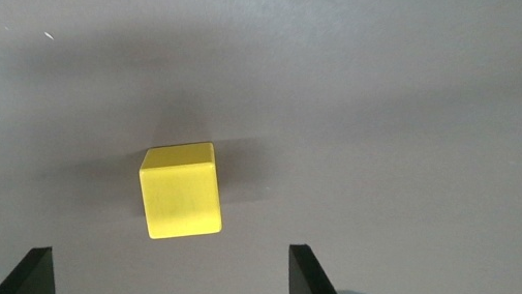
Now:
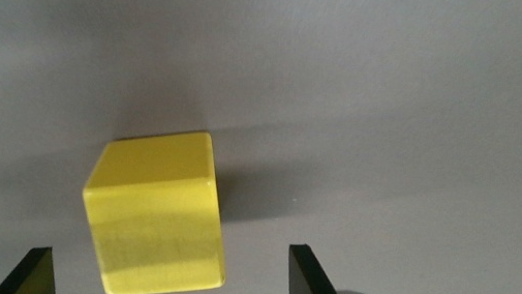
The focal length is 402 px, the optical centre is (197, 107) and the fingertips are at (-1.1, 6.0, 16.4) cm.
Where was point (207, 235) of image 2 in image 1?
[210, 198]
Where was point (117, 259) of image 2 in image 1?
[157, 212]
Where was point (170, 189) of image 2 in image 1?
[189, 169]
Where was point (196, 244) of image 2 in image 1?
[204, 203]
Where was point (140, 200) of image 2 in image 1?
[171, 175]
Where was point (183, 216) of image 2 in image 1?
[196, 185]
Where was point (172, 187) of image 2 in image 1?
[190, 168]
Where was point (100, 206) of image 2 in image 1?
[149, 179]
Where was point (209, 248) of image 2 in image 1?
[212, 206]
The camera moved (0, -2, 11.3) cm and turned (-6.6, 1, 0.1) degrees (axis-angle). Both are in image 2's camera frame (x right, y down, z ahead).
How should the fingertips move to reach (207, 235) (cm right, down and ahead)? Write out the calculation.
Match in image 1: (210, 198)
Lens distortion: small
With the camera's turn undone = (210, 198) rotated by (6.6, -1, -0.1) degrees = (203, 150)
Shift in y = 150 - 235 = -85 px
Pixels from centre = 150 - 107 = 43 px
Depth = (focal length * move down - pixels from centre * move ahead) / shift = (402 * (-2) - 43 * 11.3) / (-85) = (-804 - 485.9) / (-85) = -1289.9 / (-85) = 15.2 cm
Right of the camera = (x - centre x) * depth / focal length = (207 - 197) * 15.2 / 402 = 0.4 cm
Down from the camera = (y - centre y) * depth / focal length = (235 - 107) * 15.2 / 402 = 4.8 cm
From the fingertips = (right, down, depth) - fingertips = (0.4, 4.8, 15.2) - (-1.1, 6.0, 16.4) = (1.5, -1.2, -1.2) cm
If I closed now, would that point be between the fingertips? maybe
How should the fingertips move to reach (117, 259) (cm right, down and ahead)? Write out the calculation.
Match in image 1: (157, 212)
Lens distortion: small
With the camera's turn undone = (157, 212) rotated by (6.6, -1, -0.1) degrees = (151, 164)
Shift in y = 164 - 259 = -95 px
Pixels from centre = 164 - 107 = 57 px
Depth = (focal length * move down - pixels from centre * move ahead) / shift = (402 * (-2) - 57 * 11.3) / (-95) = (-804 - 644.1) / (-95) = -1448.1 / (-95) = 15.2 cm
Right of the camera = (x - centre x) * depth / focal length = (117 - 197) * 15.2 / 402 = -3.0 cm
Down from the camera = (y - centre y) * depth / focal length = (259 - 107) * 15.2 / 402 = 5.7 cm
From the fingertips = (right, down, depth) - fingertips = (-3.0, 5.7, 15.2) - (-1.1, 6.0, 16.4) = (-1.9, -0.3, -1.2) cm
If I closed now, would that point be between the fingertips? maybe
